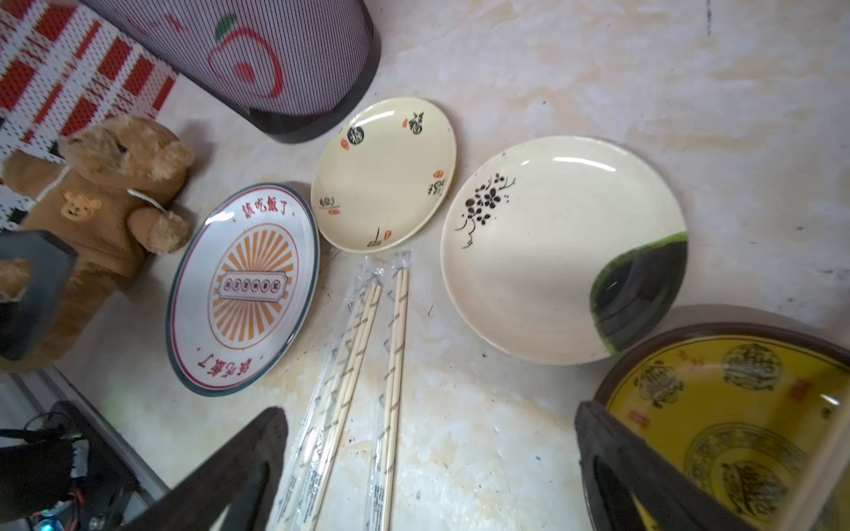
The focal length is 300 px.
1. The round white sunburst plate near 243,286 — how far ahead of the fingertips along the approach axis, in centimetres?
20.6 cm
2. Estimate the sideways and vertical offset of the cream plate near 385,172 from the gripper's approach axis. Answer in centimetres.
left 4.5 cm, up 2.9 cm
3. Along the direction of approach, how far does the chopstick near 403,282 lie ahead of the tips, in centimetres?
15.6 cm
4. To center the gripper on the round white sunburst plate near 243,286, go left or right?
left
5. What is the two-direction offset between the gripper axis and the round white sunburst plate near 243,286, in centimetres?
left 19.7 cm, down 7.4 cm
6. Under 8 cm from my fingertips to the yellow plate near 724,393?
no
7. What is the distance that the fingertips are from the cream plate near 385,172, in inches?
9.7 in
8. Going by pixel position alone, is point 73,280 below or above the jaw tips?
above
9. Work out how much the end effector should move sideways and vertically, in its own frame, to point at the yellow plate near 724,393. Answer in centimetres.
right 16.0 cm, down 4.5 cm
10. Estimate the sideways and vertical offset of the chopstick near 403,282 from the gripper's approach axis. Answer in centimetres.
left 2.3 cm, down 4.0 cm
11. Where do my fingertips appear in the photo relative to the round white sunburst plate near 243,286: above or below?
below
